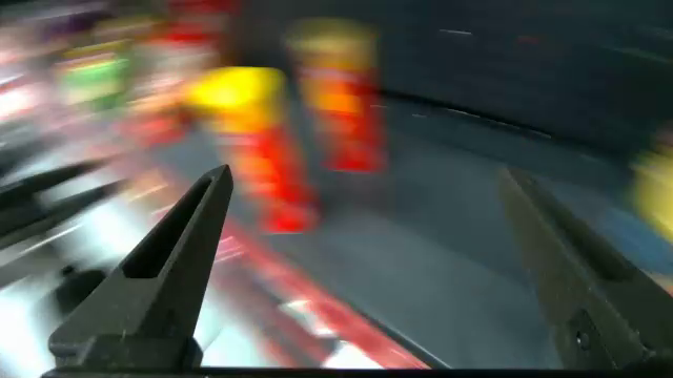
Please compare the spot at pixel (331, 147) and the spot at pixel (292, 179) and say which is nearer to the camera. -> The spot at pixel (292, 179), I think.
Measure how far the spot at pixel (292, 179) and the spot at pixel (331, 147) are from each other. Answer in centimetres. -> Somewhere around 12.5cm.
